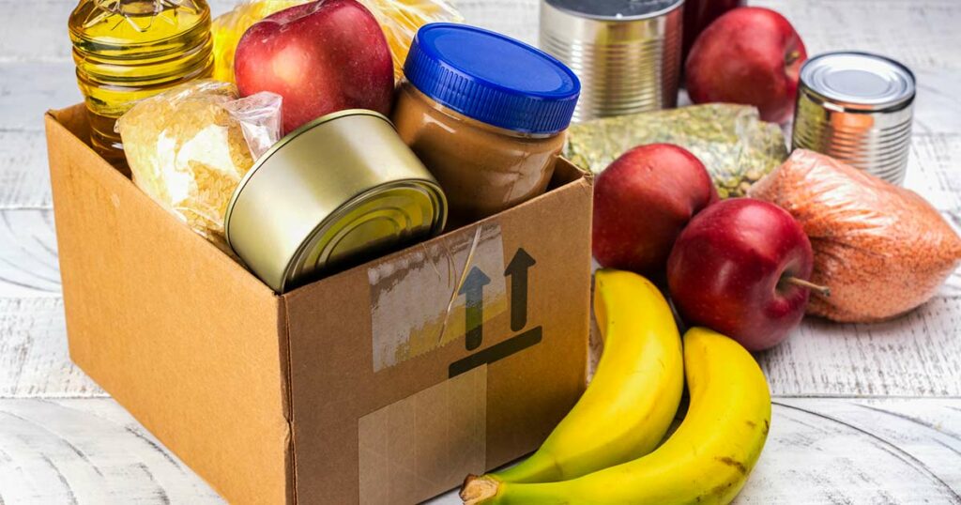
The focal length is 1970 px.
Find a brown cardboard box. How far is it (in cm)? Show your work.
Position in the image: (327, 341)
Edges: (66, 306), (585, 372)
Span in the image = sqrt((585 - 66)**2 + (372 - 306)**2) = 523 px
Physical span ~ 25.9 cm
Depth = focal length * physical span / span in the image = 1970 * 25.9 / 523 = 97.6 cm
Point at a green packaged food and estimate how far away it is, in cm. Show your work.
Position in the image: (691, 130)
Edges: (568, 134), (785, 146)
Span in the image = sqrt((785 - 568)**2 + (146 - 134)**2) = 217 px
Physical span ~ 14.0 cm
Depth = focal length * physical span / span in the image = 1970 * 14.0 / 217 = 127.1 cm
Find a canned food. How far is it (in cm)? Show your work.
Position in the image: (331, 200)
Edges: (228, 238), (424, 167)
Span in the image = sqrt((424 - 228)**2 + (238 - 167)**2) = 208 px
Physical span ~ 9.5 cm
Depth = focal length * physical span / span in the image = 1970 * 9.5 / 208 = 90.0 cm
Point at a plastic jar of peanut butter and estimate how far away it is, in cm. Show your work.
Position in the image: (484, 115)
Edges: (446, 23), (519, 202)
Span in the image = sqrt((519 - 446)**2 + (202 - 23)**2) = 193 px
Physical span ~ 9.2 cm
Depth = focal length * physical span / span in the image = 1970 * 9.2 / 193 = 93.9 cm
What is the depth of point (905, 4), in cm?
156.7
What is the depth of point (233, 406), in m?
0.959
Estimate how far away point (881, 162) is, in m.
1.250
